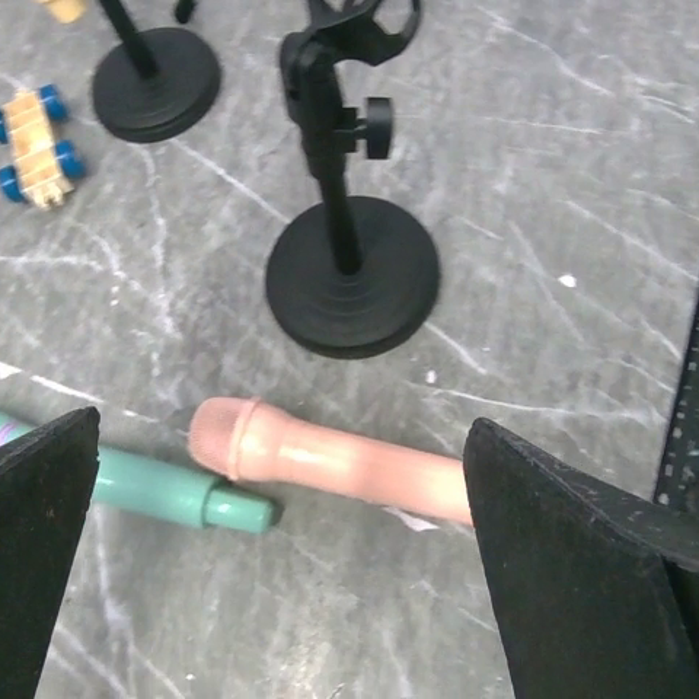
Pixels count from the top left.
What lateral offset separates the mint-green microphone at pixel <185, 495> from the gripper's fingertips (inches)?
2.5 in left
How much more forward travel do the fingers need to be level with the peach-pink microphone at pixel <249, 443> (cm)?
9.9 cm
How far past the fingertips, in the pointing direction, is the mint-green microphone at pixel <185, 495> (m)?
0.081 m
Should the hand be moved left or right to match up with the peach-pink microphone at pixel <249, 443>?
left
